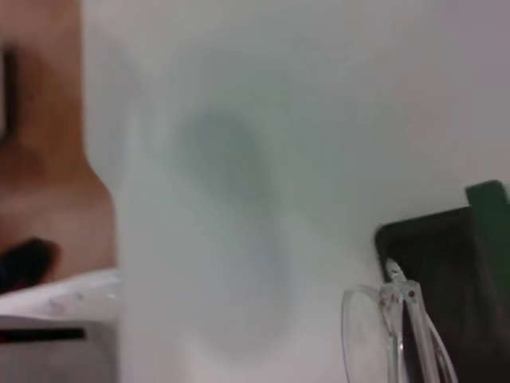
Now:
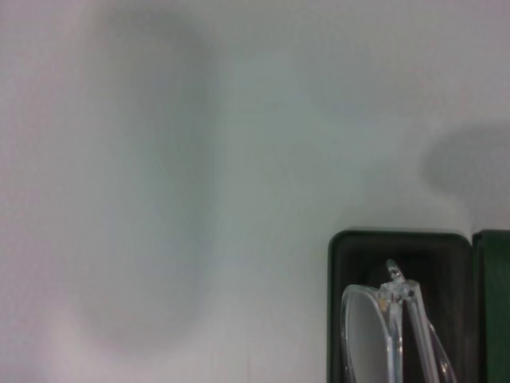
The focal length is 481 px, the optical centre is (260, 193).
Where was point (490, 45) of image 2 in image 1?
[458, 65]
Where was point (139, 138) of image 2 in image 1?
[225, 200]
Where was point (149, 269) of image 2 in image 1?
[253, 290]
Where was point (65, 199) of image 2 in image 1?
[185, 256]
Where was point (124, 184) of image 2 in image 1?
[222, 235]
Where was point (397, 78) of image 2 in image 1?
[396, 108]
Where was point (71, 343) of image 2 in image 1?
[211, 358]
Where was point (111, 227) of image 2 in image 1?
[220, 267]
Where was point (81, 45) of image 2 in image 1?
[174, 150]
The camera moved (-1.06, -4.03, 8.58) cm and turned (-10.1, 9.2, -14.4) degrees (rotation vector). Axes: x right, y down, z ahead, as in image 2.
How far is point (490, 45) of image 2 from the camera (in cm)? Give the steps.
In image 1: (458, 65)
Lens distortion: small
Corrected for the turn = (458, 65) rotated by (10.1, -9.2, 14.4) degrees = (417, 25)
Shift in x = 417 - 490 = -73 px
Pixels from centre = 417 - 260 = 157 px
Depth = (focal length · move right - pixels from centre · move ahead) / shift = (481 · (-1.06) - 157 · 8.58) / (-73) = (-509.86 - 1347.06) / (-73) = -1856.92 / (-73) = 25.4 cm
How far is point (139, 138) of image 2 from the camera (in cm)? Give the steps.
In image 1: (225, 200)
Lens distortion: small
Corrected for the turn = (225, 200) rotated by (10.1, -9.2, 14.4) degrees = (155, 95)
Shift in y = 95 - 138 = -43 px
Pixels from centre = 95 - 193 = -98 px
Depth = (focal length · move down - pixels from centre · move ahead) / shift = (481 · (-4.03) - (-98) · 8.58) / (-43) = (-1938.43 - (-840.84)) / (-43) = -1097.59 / (-43) = 25.5 cm
